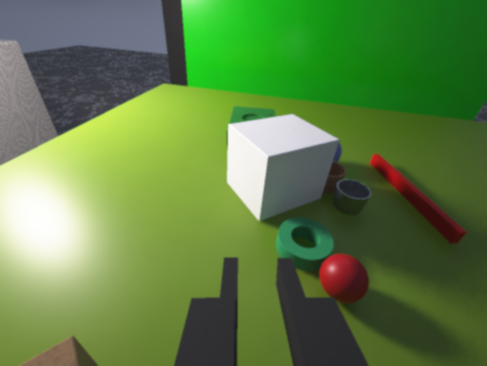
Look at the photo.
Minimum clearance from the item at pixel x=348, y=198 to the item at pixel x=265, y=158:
1.5 centimetres
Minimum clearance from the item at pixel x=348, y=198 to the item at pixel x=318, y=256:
6.0 centimetres
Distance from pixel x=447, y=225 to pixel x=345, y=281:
19.5 centimetres
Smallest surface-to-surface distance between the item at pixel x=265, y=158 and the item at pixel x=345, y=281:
9.2 centimetres
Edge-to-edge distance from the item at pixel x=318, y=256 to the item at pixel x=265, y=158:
2.7 centimetres
